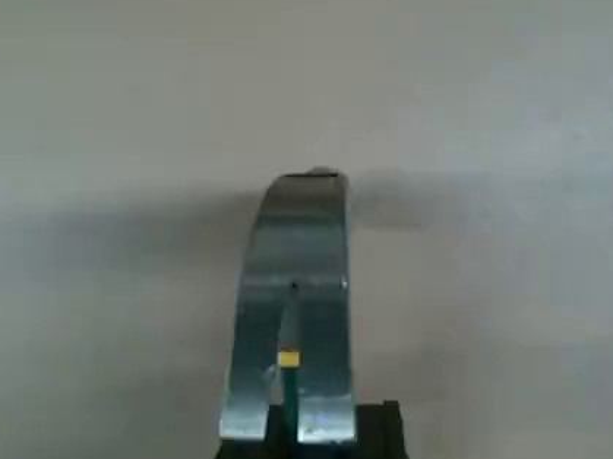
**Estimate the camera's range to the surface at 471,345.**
8.3 in

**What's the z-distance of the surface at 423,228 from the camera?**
8.3 in

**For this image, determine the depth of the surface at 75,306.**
9.0 in

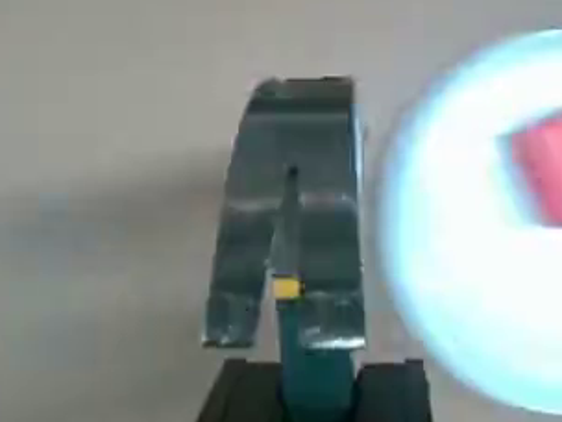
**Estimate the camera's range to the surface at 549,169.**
12.2 in

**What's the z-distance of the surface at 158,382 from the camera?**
14.2 in

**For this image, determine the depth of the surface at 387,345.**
13.9 in

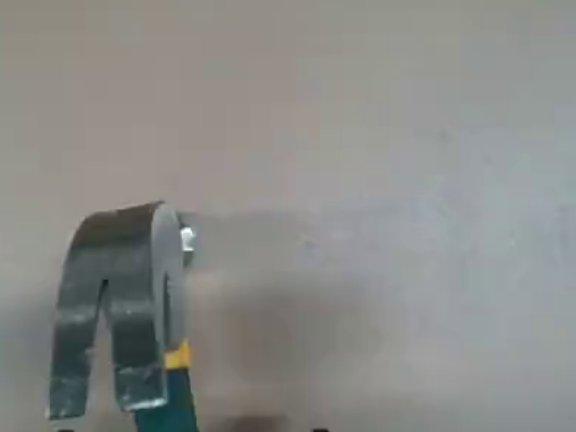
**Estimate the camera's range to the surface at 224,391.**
7.8 in

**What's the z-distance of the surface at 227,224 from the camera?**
8.1 in

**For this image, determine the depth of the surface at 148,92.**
8.3 in

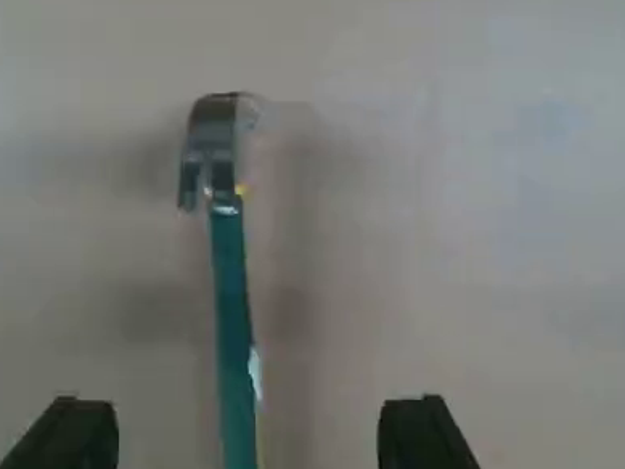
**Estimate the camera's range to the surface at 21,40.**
13.0 in

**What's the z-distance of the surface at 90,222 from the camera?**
13.6 in

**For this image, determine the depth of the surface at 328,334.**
13.9 in

